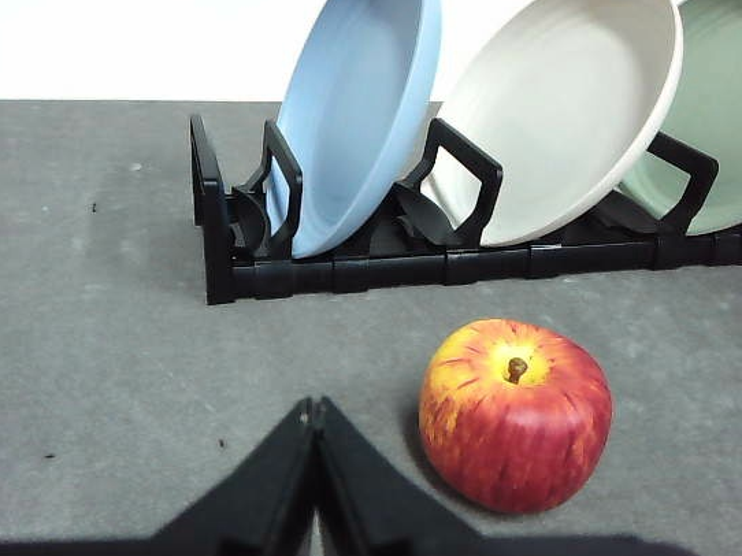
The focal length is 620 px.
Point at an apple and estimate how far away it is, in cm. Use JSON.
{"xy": [516, 417], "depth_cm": 22.6}
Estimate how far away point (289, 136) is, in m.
0.455
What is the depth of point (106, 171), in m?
0.523
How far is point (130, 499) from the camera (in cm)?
25.3
